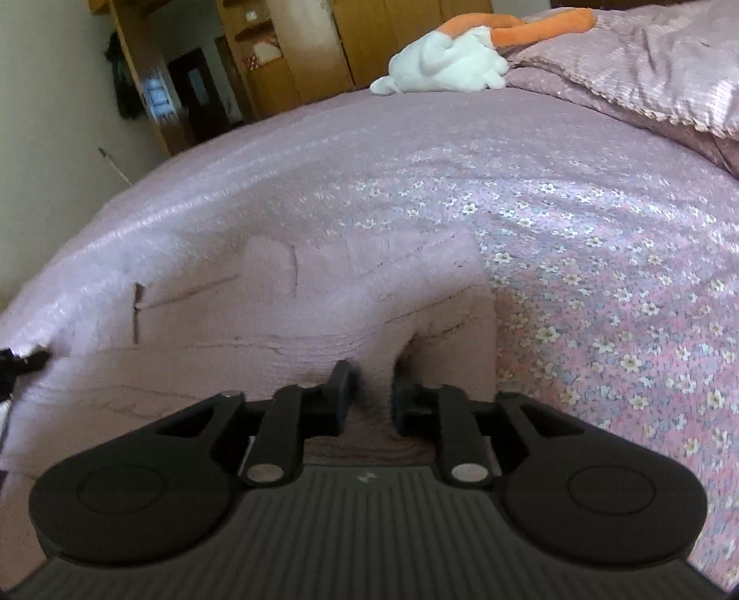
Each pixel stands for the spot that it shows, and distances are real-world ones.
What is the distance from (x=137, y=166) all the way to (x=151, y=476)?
2997 millimetres

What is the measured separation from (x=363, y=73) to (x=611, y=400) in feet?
8.189

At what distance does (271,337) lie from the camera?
200mm

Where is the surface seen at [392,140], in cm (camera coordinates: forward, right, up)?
(43.1, 3.0, 21.2)

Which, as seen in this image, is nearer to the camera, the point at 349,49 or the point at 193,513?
the point at 193,513

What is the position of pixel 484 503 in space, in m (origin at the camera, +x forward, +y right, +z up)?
(0.049, 0.019, -0.034)

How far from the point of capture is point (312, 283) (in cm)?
22.9

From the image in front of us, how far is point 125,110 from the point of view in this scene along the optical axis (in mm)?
2015

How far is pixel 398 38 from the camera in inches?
73.91

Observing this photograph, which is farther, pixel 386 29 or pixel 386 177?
pixel 386 29

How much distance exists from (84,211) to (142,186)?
134.1 cm

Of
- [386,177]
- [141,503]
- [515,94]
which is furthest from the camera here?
[515,94]

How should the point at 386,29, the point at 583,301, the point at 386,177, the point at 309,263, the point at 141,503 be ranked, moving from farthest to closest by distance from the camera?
the point at 386,29 → the point at 386,177 → the point at 309,263 → the point at 583,301 → the point at 141,503

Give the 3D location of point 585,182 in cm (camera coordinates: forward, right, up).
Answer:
(23.9, 18.0, 9.7)

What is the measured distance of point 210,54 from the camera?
2.847 metres

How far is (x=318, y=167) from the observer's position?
0.420 metres

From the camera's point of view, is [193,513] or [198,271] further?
[198,271]

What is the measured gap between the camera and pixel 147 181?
0.985m

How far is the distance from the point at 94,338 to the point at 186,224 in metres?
0.211

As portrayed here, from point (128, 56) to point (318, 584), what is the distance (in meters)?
3.157

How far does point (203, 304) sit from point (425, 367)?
18.7cm

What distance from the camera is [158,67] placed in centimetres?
216.0

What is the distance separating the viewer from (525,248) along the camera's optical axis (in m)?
0.198
